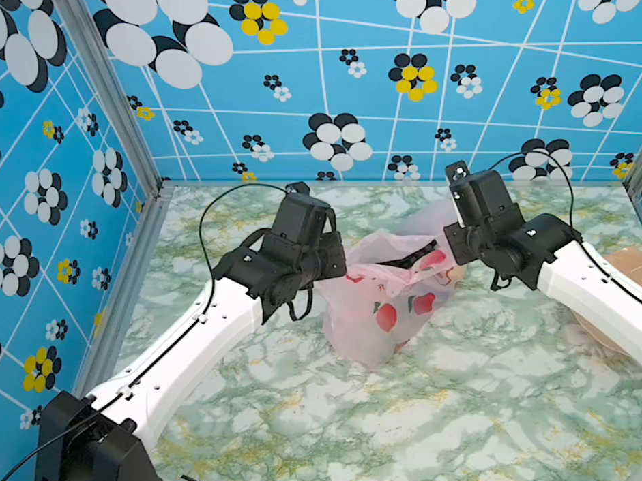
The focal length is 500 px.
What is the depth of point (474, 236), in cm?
68.8
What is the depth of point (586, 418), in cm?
87.0
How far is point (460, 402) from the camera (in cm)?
89.3
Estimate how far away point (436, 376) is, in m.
0.92
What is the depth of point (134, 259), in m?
1.14
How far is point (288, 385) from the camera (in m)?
0.91
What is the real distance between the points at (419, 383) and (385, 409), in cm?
7.8
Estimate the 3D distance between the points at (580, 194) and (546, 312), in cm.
36.1
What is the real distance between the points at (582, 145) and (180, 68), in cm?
91.3
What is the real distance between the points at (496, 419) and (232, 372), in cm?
47.9
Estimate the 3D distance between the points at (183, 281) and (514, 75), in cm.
81.5
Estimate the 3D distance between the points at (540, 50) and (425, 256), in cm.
48.1
